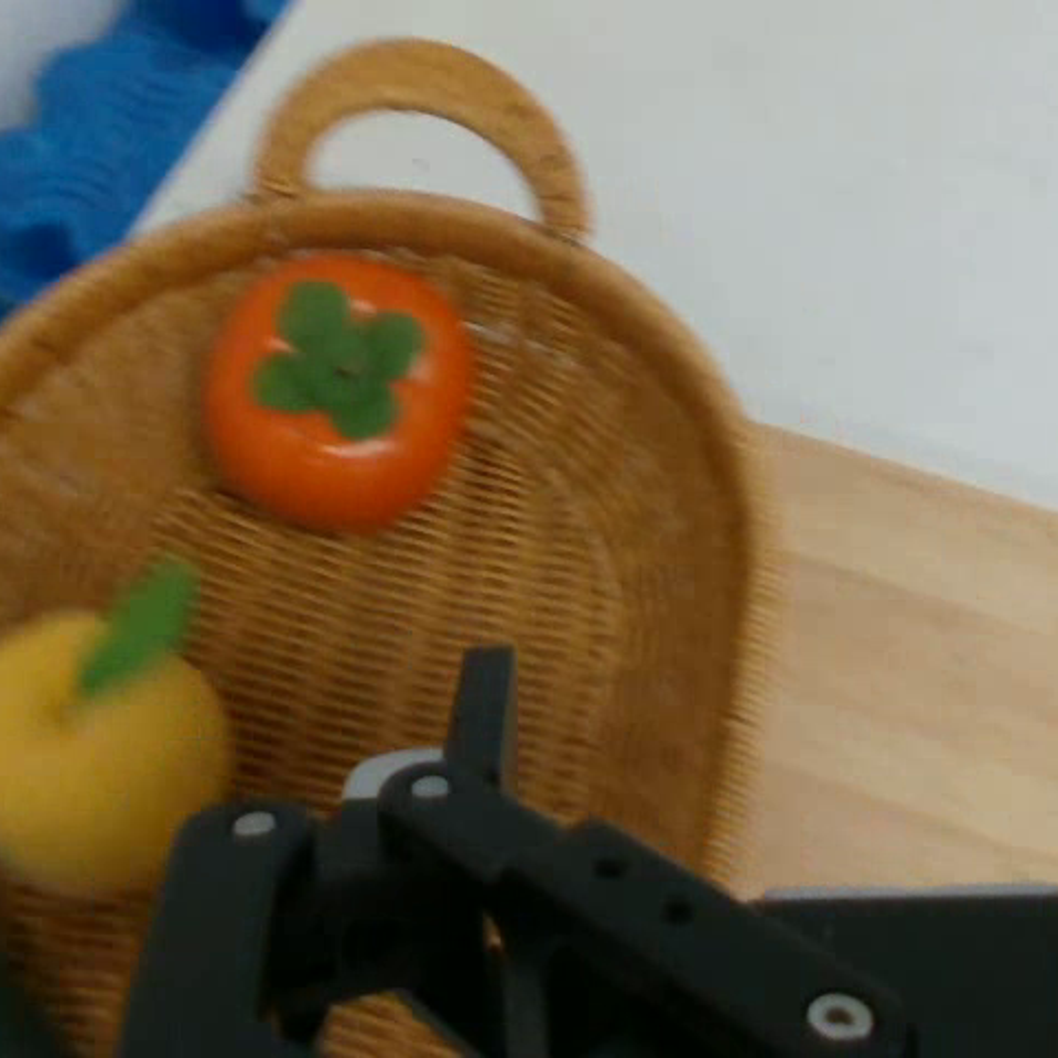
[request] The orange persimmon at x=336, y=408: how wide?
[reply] 8.0 cm.
